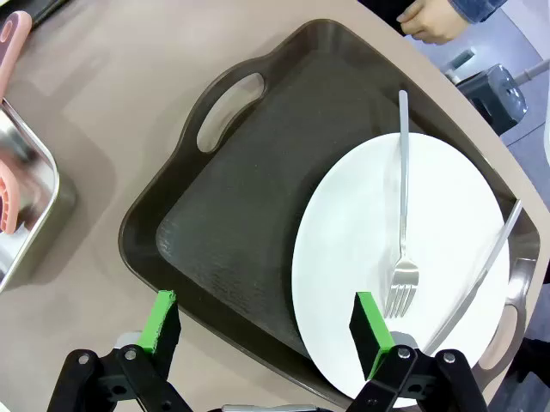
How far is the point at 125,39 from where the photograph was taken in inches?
9.66

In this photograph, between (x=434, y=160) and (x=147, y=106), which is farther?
(x=434, y=160)

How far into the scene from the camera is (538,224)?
32.8cm

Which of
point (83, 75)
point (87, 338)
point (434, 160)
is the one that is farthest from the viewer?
point (434, 160)

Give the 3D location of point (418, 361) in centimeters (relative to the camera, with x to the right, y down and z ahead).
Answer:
(4.8, 5.1, 9.0)

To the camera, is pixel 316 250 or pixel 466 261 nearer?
pixel 316 250

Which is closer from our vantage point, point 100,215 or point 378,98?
point 100,215

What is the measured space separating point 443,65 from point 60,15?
1.784m

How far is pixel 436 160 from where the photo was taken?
0.284 metres

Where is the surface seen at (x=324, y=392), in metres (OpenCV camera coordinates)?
(0.042, 0.158, 0.238)

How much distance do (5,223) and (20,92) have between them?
0.456 feet

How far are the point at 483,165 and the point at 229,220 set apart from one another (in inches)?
11.48

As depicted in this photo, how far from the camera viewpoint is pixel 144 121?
24.1cm

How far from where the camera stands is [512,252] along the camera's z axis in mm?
309

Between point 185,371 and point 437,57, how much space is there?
6.112 feet

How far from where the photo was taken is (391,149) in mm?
273

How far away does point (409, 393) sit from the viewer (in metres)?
0.089

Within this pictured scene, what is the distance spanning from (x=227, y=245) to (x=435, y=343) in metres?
0.229

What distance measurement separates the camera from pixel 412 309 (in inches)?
10.54

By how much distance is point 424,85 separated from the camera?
30.6cm

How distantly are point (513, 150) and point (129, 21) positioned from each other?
1.893 metres

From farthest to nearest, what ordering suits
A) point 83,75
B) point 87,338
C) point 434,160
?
point 434,160 > point 83,75 > point 87,338

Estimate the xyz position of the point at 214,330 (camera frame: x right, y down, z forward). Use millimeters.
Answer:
(-46, 90, 221)
